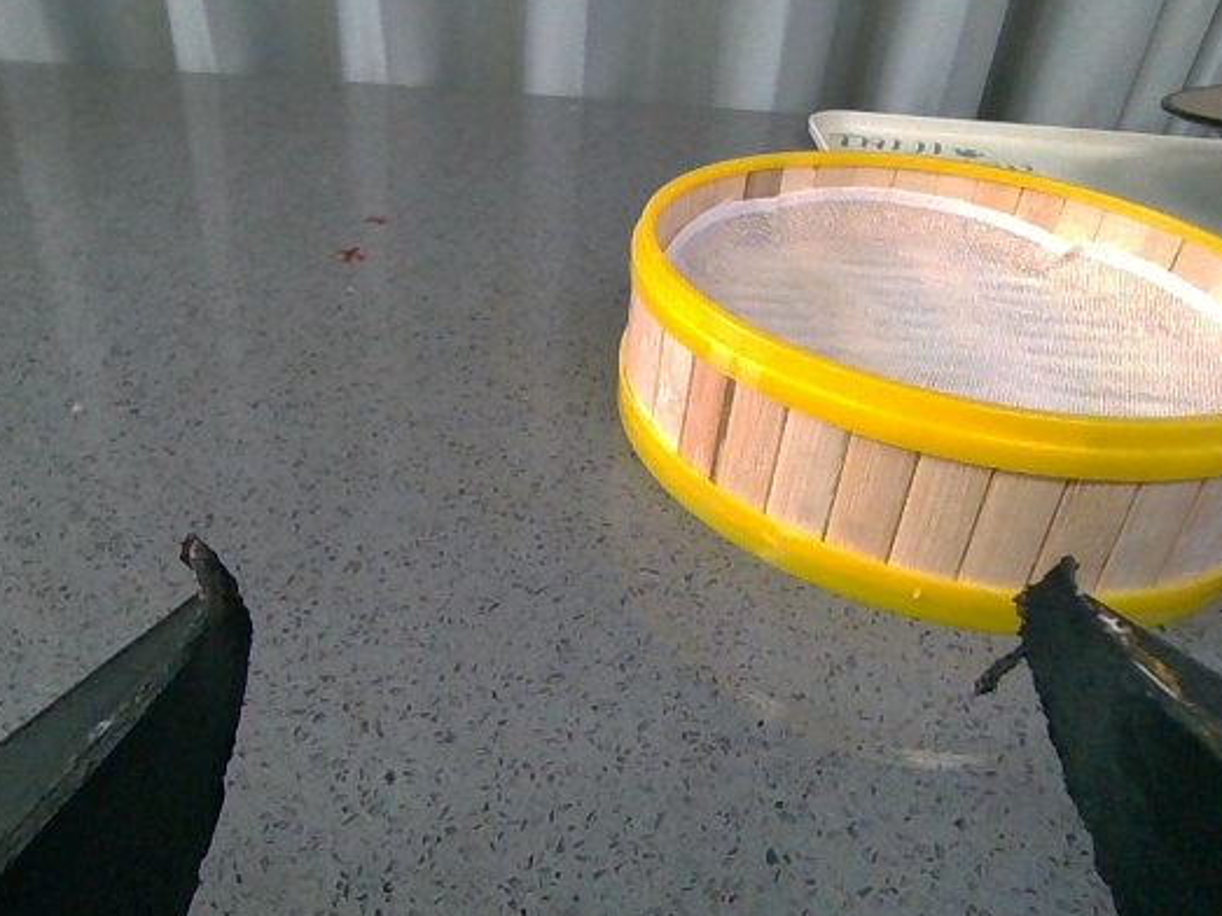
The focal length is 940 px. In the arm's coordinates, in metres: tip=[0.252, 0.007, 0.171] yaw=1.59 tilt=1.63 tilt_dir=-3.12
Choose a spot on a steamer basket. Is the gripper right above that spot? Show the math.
Steamer basket: pixel (917, 501)
Where the gripper would land: below the picture
Gap right in the picture: about 0.088 m
Gap up in the picture: about 0.121 m
Picture right, in the arm's axes = (cos(yaw), sin(yaw)) = (cos(1.59), sin(1.59)) = (-0.019, 1.000)
Picture up, in the arm's axes = (-sin(yaw), cos(yaw)) = (-1.000, -0.019)
Move = gap right * picture right + gap up * picture up = 0.088 * (-0.019, 1.000) + 0.121 * (-1.000, -0.019) = (-0.123, 0.086) m
New position = tip + move = (0.252, 0.007) + (-0.123, 0.086) = (0.129, 0.093) m
Length of the move = sqrt((-0.123)^2 + 0.086^2) = 0.150 m
Lined up (within 0.02 m)? 0.150 >= 0.02, so no
